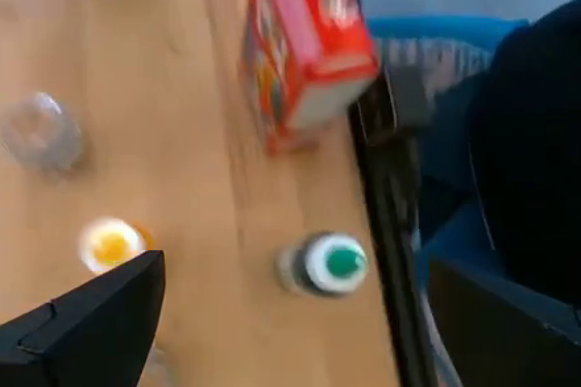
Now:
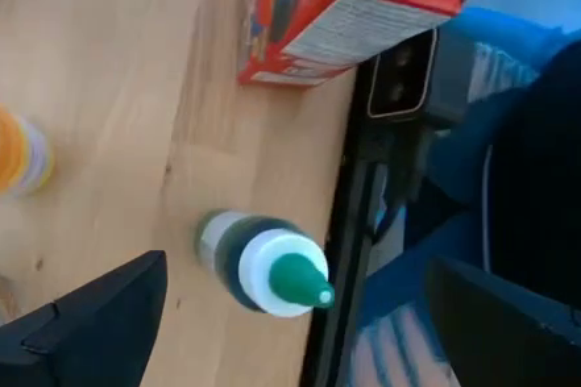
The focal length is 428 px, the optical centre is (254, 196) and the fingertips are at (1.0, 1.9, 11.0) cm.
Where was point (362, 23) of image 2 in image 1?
[327, 97]
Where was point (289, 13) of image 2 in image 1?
[282, 105]
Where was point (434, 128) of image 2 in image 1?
[414, 135]
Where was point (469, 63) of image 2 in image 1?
[420, 80]
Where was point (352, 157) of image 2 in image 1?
[369, 180]
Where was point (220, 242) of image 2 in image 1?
[292, 266]
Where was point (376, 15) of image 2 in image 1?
[332, 91]
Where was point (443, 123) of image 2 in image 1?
[419, 129]
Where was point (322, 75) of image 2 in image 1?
[320, 131]
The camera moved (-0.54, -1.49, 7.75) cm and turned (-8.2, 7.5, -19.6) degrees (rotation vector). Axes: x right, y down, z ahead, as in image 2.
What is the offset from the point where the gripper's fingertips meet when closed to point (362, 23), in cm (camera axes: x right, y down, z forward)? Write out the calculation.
In image 1: (327, 97)
Lens distortion: small
Corrected for the turn = (327, 97) rotated by (8.2, -7.5, 19.6) degrees = (313, 55)
Disparity in x = 313 - 362 = -49 px
Pixels from centre = 313 - 254 = 59 px
Depth = (focal length × move right - pixels from centre × move ahead) / disparity = (428 × (-0.54) - 59 × 7.75) / (-49) = (-231.12 - 457.25) / (-49) = -688.37 / (-49) = 14.0 cm
Right of the camera = (x - centre x) × depth / focal length = (362 - 254) × 14.0 / 428 = 3.5 cm
Down from the camera = (y - centre y) × depth / focal length = (23 - 196) × 14.0 / 428 = -5.7 cm
Offset = (right, down, depth) - fingertips = (3.5, -5.7, 14.0) - (1.0, 1.9, 11.0) = (2.5, -7.6, 3.0) cm
Would closing now pinch that exact spot? no
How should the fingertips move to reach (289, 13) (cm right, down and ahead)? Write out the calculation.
In image 1: (282, 105)
Lens distortion: small
Corrected for the turn = (282, 105) rotated by (8.2, -7.5, 19.6) degrees = (268, 46)
Disparity in y = 46 - 13 = 33 px
Pixels from centre = 46 - 196 = -150 px
Depth = (focal length × move down - pixels from centre × move ahead) / disparity = (428 × (-1.49) - (-150) × 7.75) / 33 = (-637.72 - (-1162.5)) / 33 = 524.78 / 33 = 15.9 cm
Right of the camera = (x - centre x) × depth / focal length = (289 - 254) × 15.9 / 428 = 1.3 cm
Down from the camera = (y - centre y) × depth / focal length = (13 - 196) × 15.9 / 428 = -6.8 cm
Offset = (right, down, depth) - fingertips = (1.3, -6.8, 15.9) - (1.0, 1.9, 11.0) = (0.3, -8.7, 4.9) cm
Would closing now pinch that exact spot? no
